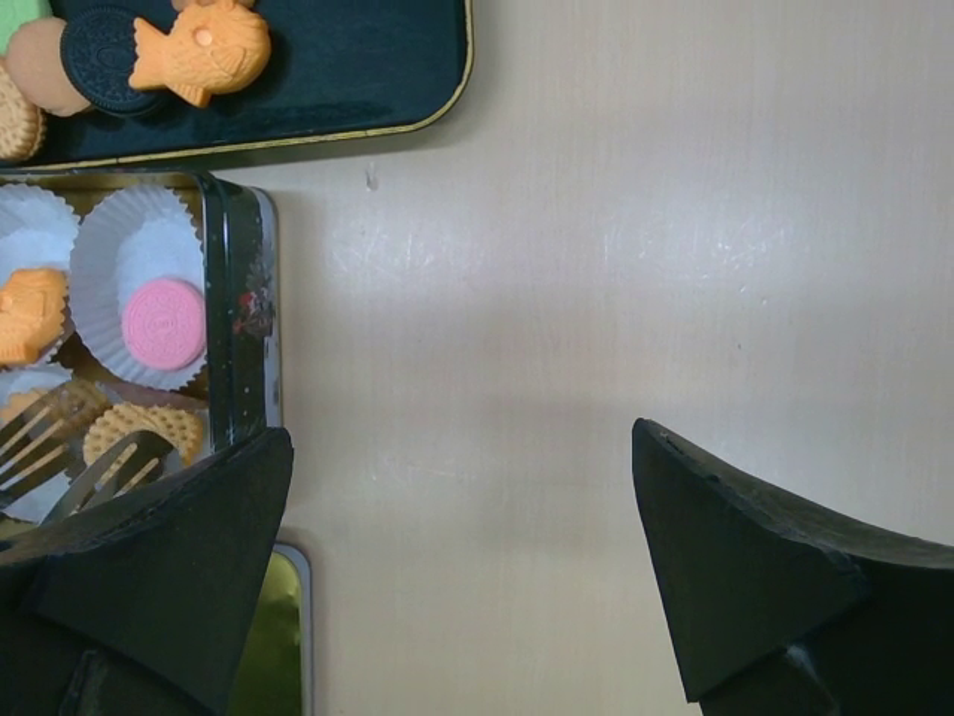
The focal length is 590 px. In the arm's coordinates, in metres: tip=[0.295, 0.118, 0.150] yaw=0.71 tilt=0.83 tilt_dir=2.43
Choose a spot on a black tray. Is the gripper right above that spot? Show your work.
Black tray: at (373, 60)
Spot straight below the gripper: (512, 389)
Gap right in the image ≈ -0.061 m
Gap up in the image ≈ 0.150 m
Image right, in the arm's axes = (cos(yaw), sin(yaw)) = (cos(0.71), sin(0.71)) = (0.758, 0.652)
Image up, in the arm's axes = (-sin(yaw), cos(yaw)) = (-0.652, 0.758)
Move = gap right · image right + gap up · image up = -0.061 · (0.758, 0.652) + 0.150 · (-0.652, 0.758) = (-0.144, 0.074) m
New position = tip + move = (0.295, 0.118) + (-0.144, 0.074) = (0.151, 0.192) m
Length of the move = √((-0.144)² + 0.074²) = 0.162 m
Lined up (within 0.02 m)? 0.162 ≥ 0.02, so no
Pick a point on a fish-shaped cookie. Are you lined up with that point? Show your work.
Fish-shaped cookie: at (201, 52)
Spot straight below the gripper: (512, 389)
Gap right in the image ≈ -0.130 m
Gap up in the image ≈ 0.149 m
Image right, in the arm's axes = (cos(yaw), sin(yaw)) = (cos(0.71), sin(0.71)) = (0.758, 0.652)
Image up, in the arm's axes = (-sin(yaw), cos(yaw)) = (-0.652, 0.758)
Move = gap right · image right + gap up · image up = -0.130 · (0.758, 0.652) + 0.149 · (-0.652, 0.758) = (-0.196, 0.028) m
New position = tip + move = (0.295, 0.118) + (-0.196, 0.028) = (0.099, 0.146) m
Length of the move = √((-0.196)² + 0.028²) = 0.198 m
Lined up (within 0.02 m)? 0.198 ≥ 0.02, so no
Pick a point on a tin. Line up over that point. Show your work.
Tin: at (239, 299)
Spot straight below the gripper: (512, 389)
Gap right in the image ≈ -0.112 m
Gap up in the image ≈ 0.041 m
Image right, in the arm's axes = (cos(yaw), sin(yaw)) = (cos(0.71), sin(0.71)) = (0.758, 0.652)
Image up, in the arm's axes = (-sin(yaw), cos(yaw)) = (-0.652, 0.758)
Move = gap right · image right + gap up · image up = -0.112 · (0.758, 0.652) + 0.041 · (-0.652, 0.758) = (-0.112, -0.042) m
New position = tip + move = (0.295, 0.118) + (-0.112, -0.042) = (0.183, 0.076) m
Length of the move = √((-0.112)² + (-0.042)²) = 0.120 m
Lined up to begin with (within 0.02 m)? 0.120 ≥ 0.02, so no
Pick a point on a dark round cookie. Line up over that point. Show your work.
Dark round cookie: at (102, 60)
Spot straight below the gripper: (512, 389)
Gap right in the image ≈ -0.180 m
Gap up in the image ≈ 0.149 m
Image right, in the arm's axes = (cos(yaw), sin(yaw)) = (cos(0.71), sin(0.71)) = (0.758, 0.652)
Image up, in the arm's axes = (-sin(yaw), cos(yaw)) = (-0.652, 0.758)
Move = gap right · image right + gap up · image up = -0.180 · (0.758, 0.652) + 0.149 · (-0.652, 0.758) = (-0.234, -0.004) m
New position = tip + move = (0.295, 0.118) + (-0.234, -0.004) = (0.061, 0.114) m
Length of the move = √((-0.234)² + (-0.004)²) = 0.234 m
Lined up to begin with (within 0.02 m)? 0.234 ≥ 0.02, so no
